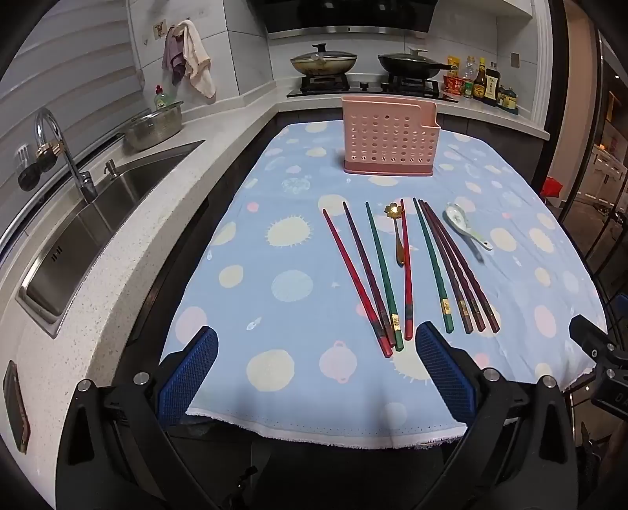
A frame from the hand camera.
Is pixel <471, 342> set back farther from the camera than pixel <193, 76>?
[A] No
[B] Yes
A
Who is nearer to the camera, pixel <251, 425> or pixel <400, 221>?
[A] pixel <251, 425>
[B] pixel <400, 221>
A
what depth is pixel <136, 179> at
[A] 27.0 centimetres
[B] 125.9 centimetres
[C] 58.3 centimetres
C
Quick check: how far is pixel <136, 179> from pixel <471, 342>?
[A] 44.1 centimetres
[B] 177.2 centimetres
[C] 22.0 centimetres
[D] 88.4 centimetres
D
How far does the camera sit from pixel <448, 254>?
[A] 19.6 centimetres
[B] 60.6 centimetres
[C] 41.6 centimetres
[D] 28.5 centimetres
D
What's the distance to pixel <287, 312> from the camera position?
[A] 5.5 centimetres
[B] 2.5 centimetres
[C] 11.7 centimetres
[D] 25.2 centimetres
D
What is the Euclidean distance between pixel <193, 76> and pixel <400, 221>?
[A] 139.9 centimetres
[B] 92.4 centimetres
B
